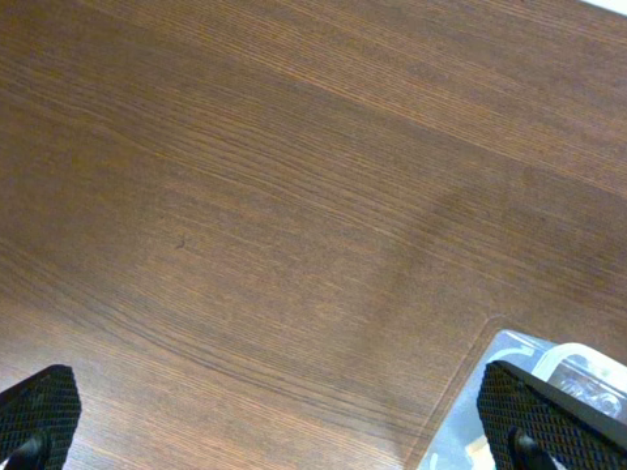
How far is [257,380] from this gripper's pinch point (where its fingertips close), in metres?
0.300

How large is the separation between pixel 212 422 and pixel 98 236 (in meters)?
0.197

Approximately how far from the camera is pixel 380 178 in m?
0.381

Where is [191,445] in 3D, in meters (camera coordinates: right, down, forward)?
(-0.111, 0.191, 0.374)

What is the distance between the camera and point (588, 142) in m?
0.387

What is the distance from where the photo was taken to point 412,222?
1.251 feet

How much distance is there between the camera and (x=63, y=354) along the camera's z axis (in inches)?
14.60

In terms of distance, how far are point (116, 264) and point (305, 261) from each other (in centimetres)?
17.1

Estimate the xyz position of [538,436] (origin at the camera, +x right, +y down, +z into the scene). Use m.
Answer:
(0.040, 0.036, 0.079)

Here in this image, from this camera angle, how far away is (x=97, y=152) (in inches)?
14.70

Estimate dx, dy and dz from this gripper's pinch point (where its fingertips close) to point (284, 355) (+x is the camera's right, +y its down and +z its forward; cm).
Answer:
(-1.9, 7.4, 28.2)

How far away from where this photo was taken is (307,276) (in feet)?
1.240

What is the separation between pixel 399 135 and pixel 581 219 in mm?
176

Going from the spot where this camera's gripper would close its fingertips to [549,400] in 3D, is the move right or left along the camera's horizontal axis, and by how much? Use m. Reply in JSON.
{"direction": "right", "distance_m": 0.049}

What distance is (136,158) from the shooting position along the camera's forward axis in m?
0.374

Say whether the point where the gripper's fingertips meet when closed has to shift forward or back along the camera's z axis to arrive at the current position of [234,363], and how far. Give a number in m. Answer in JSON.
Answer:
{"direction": "forward", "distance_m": 0.281}

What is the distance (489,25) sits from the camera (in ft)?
1.264

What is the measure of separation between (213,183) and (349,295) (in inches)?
6.19

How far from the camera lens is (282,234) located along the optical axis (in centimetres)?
37.8

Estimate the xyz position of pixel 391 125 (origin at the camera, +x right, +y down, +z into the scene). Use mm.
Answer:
(68, -97, 382)

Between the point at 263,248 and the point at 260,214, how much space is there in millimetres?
30

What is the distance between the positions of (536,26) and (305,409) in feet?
1.299
